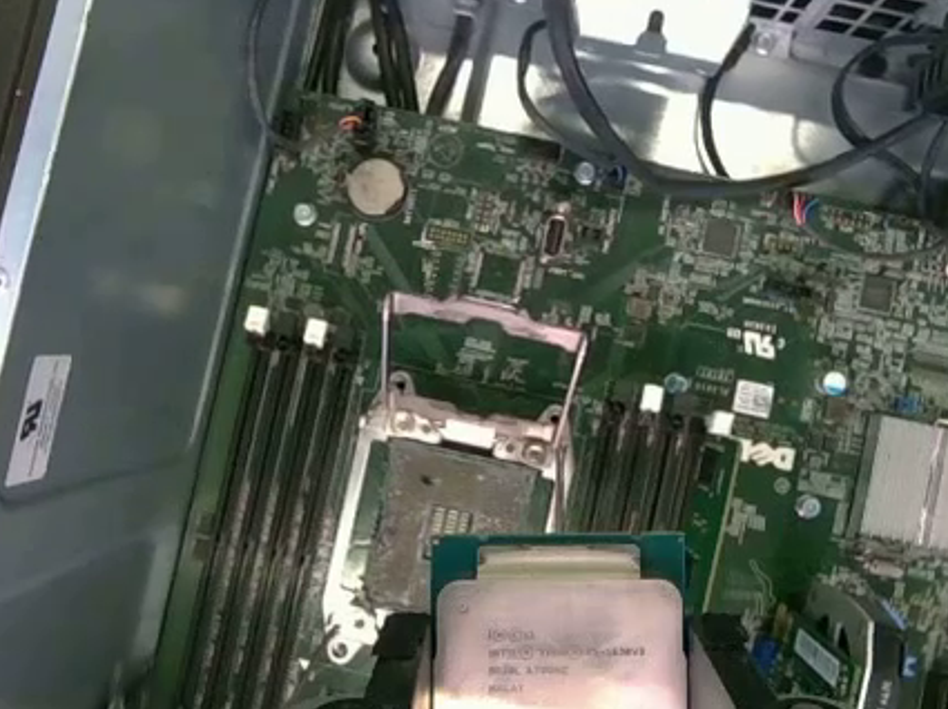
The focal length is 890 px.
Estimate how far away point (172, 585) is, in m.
0.31
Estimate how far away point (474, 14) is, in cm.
33.2
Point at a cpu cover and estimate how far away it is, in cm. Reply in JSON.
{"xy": [485, 319], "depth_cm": 31.2}
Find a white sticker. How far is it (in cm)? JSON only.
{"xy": [34, 418], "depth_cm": 20.0}
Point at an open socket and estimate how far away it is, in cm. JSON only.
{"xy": [445, 516], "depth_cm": 30.5}
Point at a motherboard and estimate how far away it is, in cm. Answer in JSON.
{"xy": [804, 319], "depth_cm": 31.1}
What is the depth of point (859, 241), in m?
0.31
